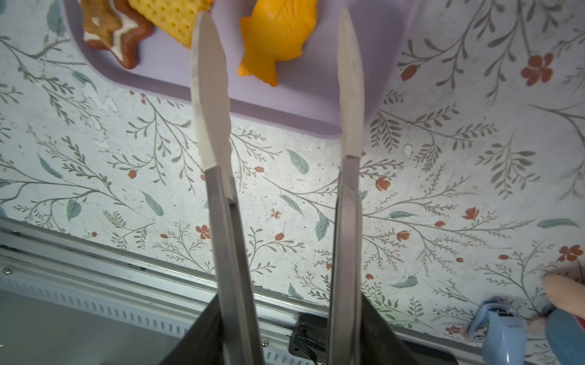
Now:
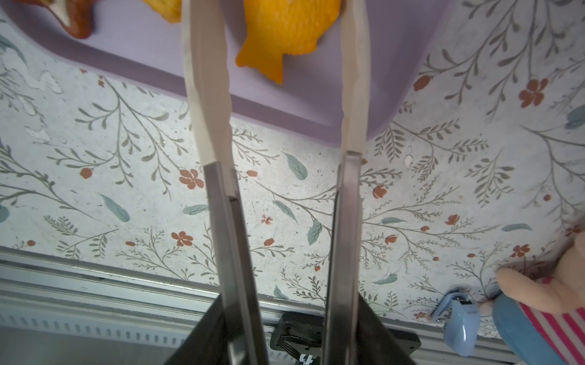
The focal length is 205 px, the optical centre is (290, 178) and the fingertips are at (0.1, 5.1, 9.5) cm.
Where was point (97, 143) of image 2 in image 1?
[140, 148]
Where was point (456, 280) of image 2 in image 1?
[491, 288]
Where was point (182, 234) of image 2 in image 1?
[204, 228]
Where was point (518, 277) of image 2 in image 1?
[570, 286]
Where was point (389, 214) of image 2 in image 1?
[396, 208]
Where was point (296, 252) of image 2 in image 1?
[306, 248]
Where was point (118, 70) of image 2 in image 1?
[154, 89]
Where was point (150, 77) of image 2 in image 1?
[177, 92]
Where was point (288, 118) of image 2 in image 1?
[287, 116]
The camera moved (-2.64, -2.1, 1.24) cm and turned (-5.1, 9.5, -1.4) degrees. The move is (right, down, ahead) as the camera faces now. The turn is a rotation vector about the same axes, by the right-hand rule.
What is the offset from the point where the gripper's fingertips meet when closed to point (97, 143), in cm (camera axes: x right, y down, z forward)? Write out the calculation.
In image 1: (140, 148)
Lens distortion: small
Without the rotation = (140, 148) rotated by (5.1, -9.5, 1.4) degrees = (77, 118)
Disparity in y = 118 - 143 = -25 px
Pixels from centre = 118 - 178 = -60 px
Depth = (focal length * move down - pixels from centre * move ahead) / disparity = (205 * (-2.1) - (-60) * 1.24) / (-25) = (-430.5 - (-74.4)) / (-25) = -356.1 / (-25) = 14.2 cm
Right of the camera ≈ -13.5 cm
Down from the camera ≈ -2.3 cm
Offset = (right, down, depth) - fingertips = (-13.5, -2.3, 14.2) - (0.1, 5.1, 9.5) = (-13.6, -7.4, 4.7) cm
If I closed now, would that point be between the fingertips? no
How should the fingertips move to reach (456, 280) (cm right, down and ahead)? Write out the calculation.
In image 1: (491, 288)
Lens distortion: small
Without the rotation = (491, 288) rotated by (5.1, -9.5, 1.4) degrees = (425, 257)
Disparity in x = 425 - 456 = -31 px
Pixels from centre = 425 - 290 = 135 px
Depth = (focal length * move right - pixels from centre * move ahead) / disparity = (205 * (-2.64) - 135 * 1.24) / (-31) = (-541.2 - 167.4) / (-31) = -708.6 / (-31) = 22.9 cm
Right of the camera ≈ 18.7 cm
Down from the camera ≈ 10.7 cm
Offset = (right, down, depth) - fingertips = (18.7, 10.7, 22.9) - (0.1, 5.1, 9.5) = (18.6, 5.6, 13.4) cm
If I closed now, would that point be between the fingertips? no
